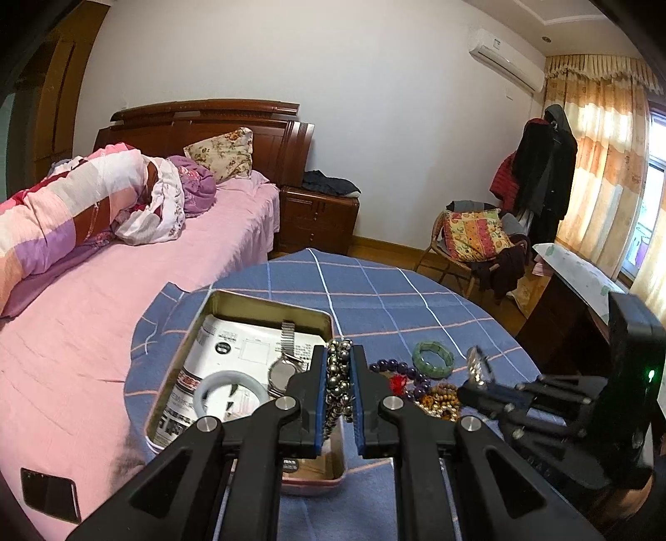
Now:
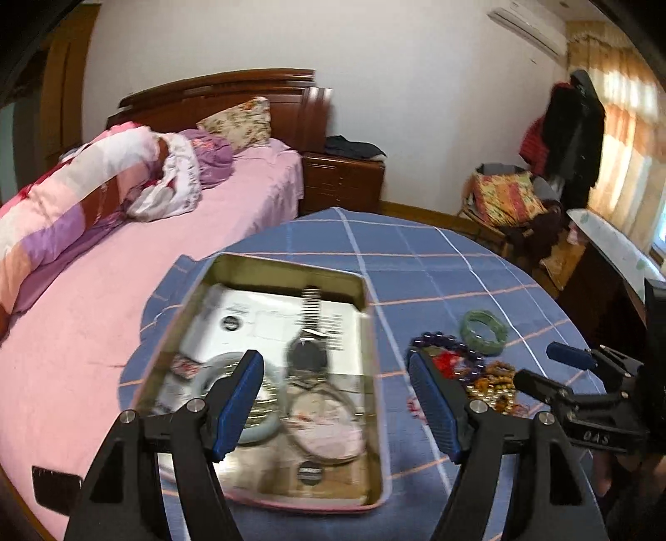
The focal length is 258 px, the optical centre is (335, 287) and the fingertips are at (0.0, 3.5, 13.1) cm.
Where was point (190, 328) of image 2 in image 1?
[190, 349]
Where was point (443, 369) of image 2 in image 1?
[394, 389]
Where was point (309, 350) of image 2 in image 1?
[287, 371]
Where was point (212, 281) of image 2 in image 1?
[207, 313]
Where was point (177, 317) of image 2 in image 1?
[184, 340]
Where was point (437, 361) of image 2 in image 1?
[390, 382]
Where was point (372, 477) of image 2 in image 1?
[336, 468]
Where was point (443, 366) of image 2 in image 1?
[394, 386]
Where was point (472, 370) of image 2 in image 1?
[419, 389]
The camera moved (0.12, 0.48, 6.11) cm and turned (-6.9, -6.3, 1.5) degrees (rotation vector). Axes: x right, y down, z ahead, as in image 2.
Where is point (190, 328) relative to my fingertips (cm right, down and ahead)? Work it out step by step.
Match in image 1: (190, 349)
Lens distortion: too large to triangulate
Depth by eye ≈ 19.3 cm
Right of the camera ≈ -12.5 cm
Down from the camera ≈ 3.5 cm
From the fingertips = (right, down, depth) - fingertips = (-12.5, 3.5, 19.3) - (0.0, 3.5, 13.1) = (-12.5, 0.0, 6.2) cm
Would closing now pinch that exact spot? no
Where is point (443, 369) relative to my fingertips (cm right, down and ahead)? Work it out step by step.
Match in image 1: (394, 389)
Lens distortion: too large to triangulate
Depth by eye ≈ 20.7 cm
Right of the camera ≈ 9.6 cm
Down from the camera ≈ 7.3 cm
From the fingertips = (right, down, depth) - fingertips = (9.6, 7.3, 20.7) - (0.0, 3.5, 13.1) = (9.6, 3.8, 7.6) cm
Would closing now pinch that exact spot? no
